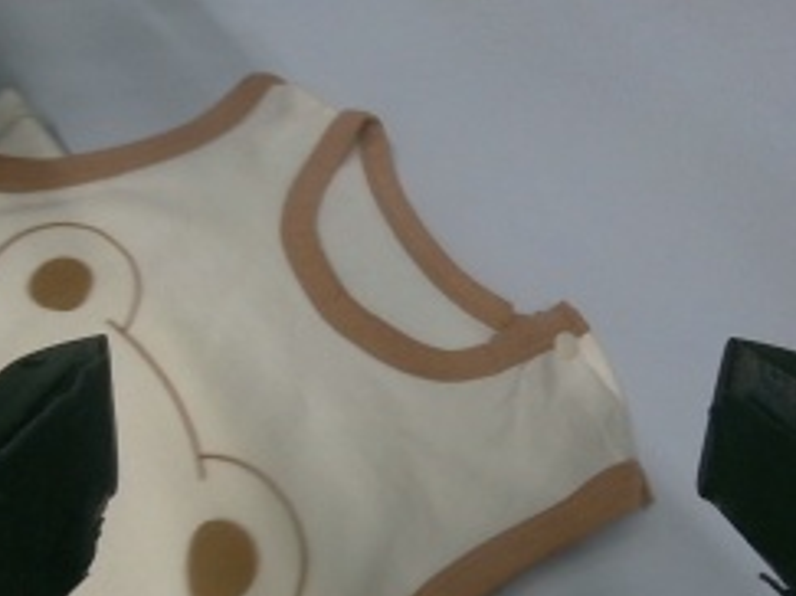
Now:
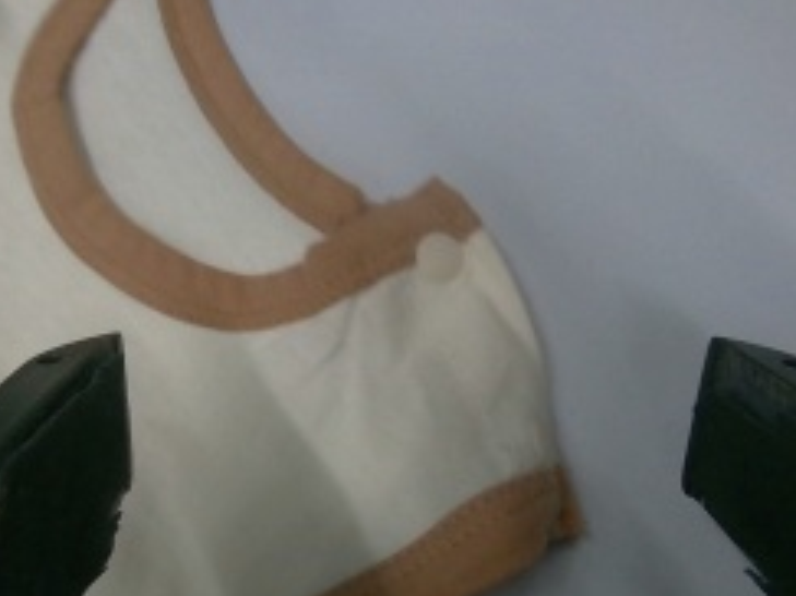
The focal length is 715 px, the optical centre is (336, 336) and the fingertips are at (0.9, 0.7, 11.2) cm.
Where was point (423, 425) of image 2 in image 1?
[567, 436]
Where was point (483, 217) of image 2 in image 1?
[589, 324]
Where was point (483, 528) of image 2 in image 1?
[600, 493]
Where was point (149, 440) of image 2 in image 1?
[399, 442]
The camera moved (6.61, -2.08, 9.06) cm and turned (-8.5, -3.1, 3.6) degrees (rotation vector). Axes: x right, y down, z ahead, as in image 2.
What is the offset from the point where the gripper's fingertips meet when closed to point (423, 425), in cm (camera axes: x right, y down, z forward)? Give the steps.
In image 1: (567, 436)
Lens distortion: small
With the camera's turn undone = (567, 436) rotated by (8.5, 3.1, -3.6) degrees = (611, 314)
Shift in x = 611 - 423 = 188 px
Pixels from centre = 611 - 336 = 275 px
Depth = (focal length * move right - pixels from centre * move ahead) / shift = (715 * 6.61 - 275 * 9.06) / 188 = (4726.15 - 2491.5) / 188 = 2234.65 / 188 = 11.9 cm
Right of the camera = (x - centre x) * depth / focal length = (423 - 336) * 11.9 / 715 = 1.4 cm
Down from the camera = (y - centre y) * depth / focal length = (425 - 336) * 11.9 / 715 = 1.5 cm
Offset = (right, down, depth) - fingertips = (1.4, 1.5, 11.9) - (0.9, 0.7, 11.2) = (0.5, 0.8, 0.7) cm
If I closed now, would that point be between the fingertips? yes
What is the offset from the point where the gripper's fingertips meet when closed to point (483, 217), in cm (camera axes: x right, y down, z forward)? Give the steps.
In image 1: (589, 324)
Lens distortion: small
With the camera's turn undone = (589, 324) rotated by (8.5, 3.1, -3.6) degrees = (633, 198)
Shift in x = 633 - 483 = 150 px
Pixels from centre = 633 - 336 = 297 px
Depth = (focal length * move right - pixels from centre * move ahead) / shift = (715 * 6.61 - 297 * 9.06) / 150 = (4726.15 - 2690.82) / 150 = 2035.33 / 150 = 13.6 cm
Right of the camera = (x - centre x) * depth / focal length = (483 - 336) * 13.6 / 715 = 2.8 cm
Down from the camera = (y - centre y) * depth / focal length = (217 - 336) * 13.6 / 715 = -2.3 cm
Offset = (right, down, depth) - fingertips = (2.8, -2.3, 13.6) - (0.9, 0.7, 11.2) = (1.9, -3.0, 2.4) cm
If I closed now, would that point be between the fingertips? no
